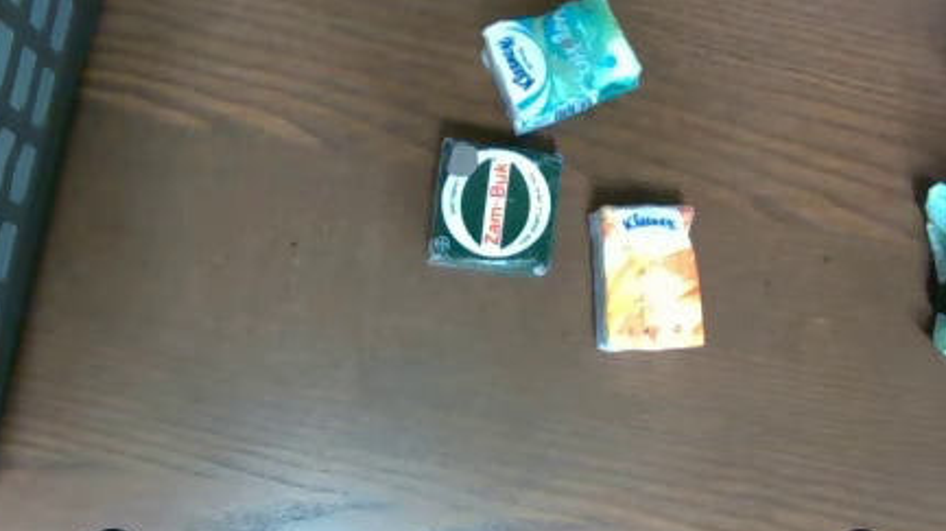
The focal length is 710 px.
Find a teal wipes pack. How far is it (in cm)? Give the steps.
Pixel: (558, 55)
Edge pixels: (498, 84), (621, 32)
Size in the image = √((621 − 498)² + (84 − 32)²) = 134 px
Physical size ≈ 6.9 cm
Distance = focal length × physical size / size in the image = 710 × 6.9 / 134 = 36.6 cm
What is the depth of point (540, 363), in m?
0.381
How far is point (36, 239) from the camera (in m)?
0.349
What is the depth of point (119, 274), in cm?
36.4
